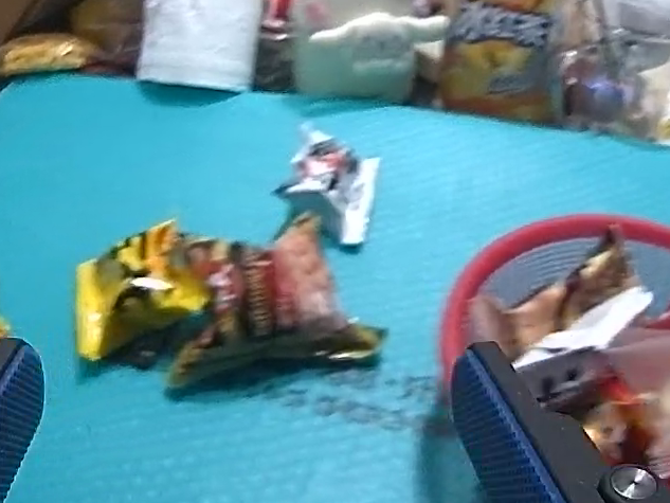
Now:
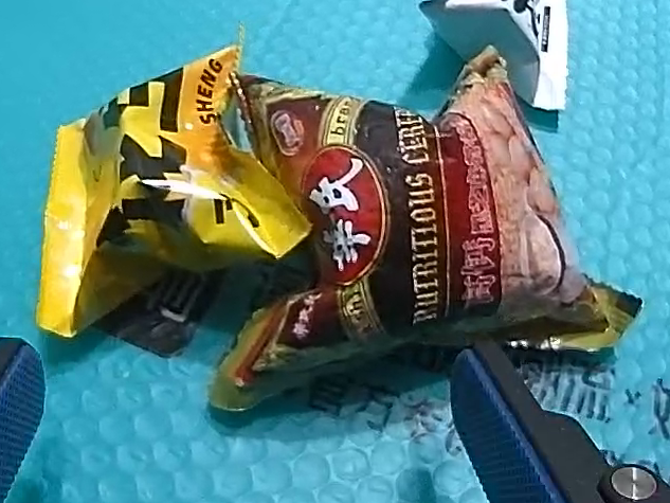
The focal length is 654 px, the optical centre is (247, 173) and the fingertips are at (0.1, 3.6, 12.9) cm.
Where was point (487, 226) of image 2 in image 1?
[288, 291]
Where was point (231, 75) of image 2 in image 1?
[173, 233]
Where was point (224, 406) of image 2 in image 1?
[172, 385]
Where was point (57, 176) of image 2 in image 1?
[80, 288]
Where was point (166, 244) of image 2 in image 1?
[144, 309]
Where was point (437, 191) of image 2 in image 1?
[262, 276]
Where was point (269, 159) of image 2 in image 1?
[190, 269]
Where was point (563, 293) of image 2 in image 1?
[335, 325]
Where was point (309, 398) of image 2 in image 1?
[216, 384]
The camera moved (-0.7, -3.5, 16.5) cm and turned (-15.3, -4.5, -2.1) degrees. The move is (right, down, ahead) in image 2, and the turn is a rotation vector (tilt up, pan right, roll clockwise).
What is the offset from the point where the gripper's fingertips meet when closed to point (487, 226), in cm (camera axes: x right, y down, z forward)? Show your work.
Same point in image 1: (288, 291)
Lens distortion: small
Corrected for the turn = (288, 291) rotated by (15.3, 4.5, 2.1) degrees = (338, 117)
Parallax in x = 338 - 487 = -149 px
Pixels from centre = 338 - 247 = 91 px
Depth = (focal length * move right - pixels from centre * move ahead) / parallax = (654 * (-0.7) - 91 * 16.5) / (-149) = (-457.8 - 1501.5) / (-149) = -1959.3 / (-149) = 13.1 cm
Right of the camera ≈ 5.1 cm
Down from the camera ≈ 1.1 cm
From the fingertips = (right, down, depth) - fingertips = (5.1, 1.1, 13.1) - (0.1, 3.6, 12.9) = (5.0, -2.5, 0.2) cm
Would the fingertips close on that exact spot? no
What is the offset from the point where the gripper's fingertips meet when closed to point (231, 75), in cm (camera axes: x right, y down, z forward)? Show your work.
Same point in image 1: (173, 233)
Lens distortion: small
Corrected for the turn = (173, 233) rotated by (15.3, 4.5, 2.1) degrees = (225, 55)
Parallax in y = 55 - 75 = -20 px
Pixels from centre = 55 - 173 = -118 px
Depth = (focal length * move down - pixels from centre * move ahead) / parallax = (654 * (-3.5) - (-118) * 16.5) / (-20) = (-2289 - (-1947)) / (-20) = -342 / (-20) = 17.1 cm
Right of the camera = (x - centre x) * depth / focal length = (231 - 247) * 17.1 / 654 = -0.4 cm
Down from the camera = (y - centre y) * depth / focal length = (75 - 173) * 17.1 / 654 = -2.6 cm
From the fingertips = (right, down, depth) - fingertips = (-0.4, -2.6, 17.1) - (0.1, 3.6, 12.9) = (-0.5, -6.2, 4.2) cm
Would the fingertips close on that exact spot? no
